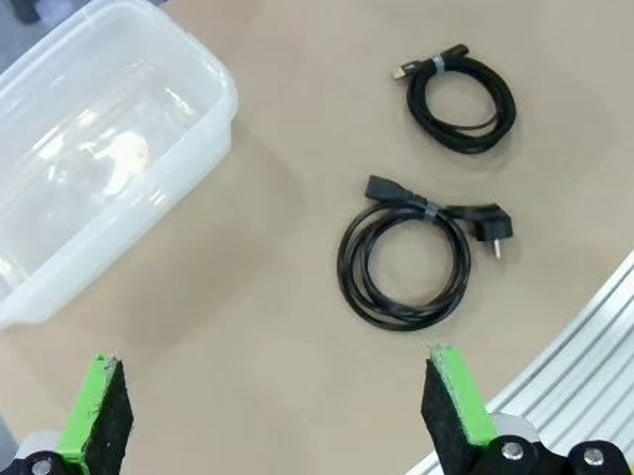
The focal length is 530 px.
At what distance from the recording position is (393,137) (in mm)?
561

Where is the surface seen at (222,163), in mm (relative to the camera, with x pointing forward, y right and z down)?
(555, -99, -78)

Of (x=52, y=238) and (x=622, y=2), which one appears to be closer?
(x=52, y=238)

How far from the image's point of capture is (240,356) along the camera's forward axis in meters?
0.498

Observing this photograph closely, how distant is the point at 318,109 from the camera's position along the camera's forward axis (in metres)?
0.572

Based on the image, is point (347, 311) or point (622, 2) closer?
point (347, 311)

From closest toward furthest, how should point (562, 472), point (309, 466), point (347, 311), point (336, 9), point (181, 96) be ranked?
1. point (562, 472)
2. point (309, 466)
3. point (347, 311)
4. point (181, 96)
5. point (336, 9)

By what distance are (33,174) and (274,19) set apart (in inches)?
13.37

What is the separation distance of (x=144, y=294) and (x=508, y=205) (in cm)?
38.5

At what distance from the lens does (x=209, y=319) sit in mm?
509

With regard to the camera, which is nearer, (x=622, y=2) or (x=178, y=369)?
(x=178, y=369)

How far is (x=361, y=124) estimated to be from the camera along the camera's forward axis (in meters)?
0.565

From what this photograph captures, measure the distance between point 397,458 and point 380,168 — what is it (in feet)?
0.950

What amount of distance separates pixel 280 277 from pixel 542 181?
0.298 m

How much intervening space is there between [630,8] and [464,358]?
21.53 inches

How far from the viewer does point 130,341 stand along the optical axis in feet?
1.650

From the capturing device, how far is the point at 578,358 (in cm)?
62.9

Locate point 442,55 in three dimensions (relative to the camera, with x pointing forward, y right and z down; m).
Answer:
(0.566, 0.143, -0.203)

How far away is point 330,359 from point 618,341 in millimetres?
419

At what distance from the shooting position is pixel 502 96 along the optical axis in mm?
550

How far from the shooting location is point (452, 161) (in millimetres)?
551

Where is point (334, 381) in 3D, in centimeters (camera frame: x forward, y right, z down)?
(49.0, 1.8, 13.5)

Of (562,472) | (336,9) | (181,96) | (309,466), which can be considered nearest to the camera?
(562,472)
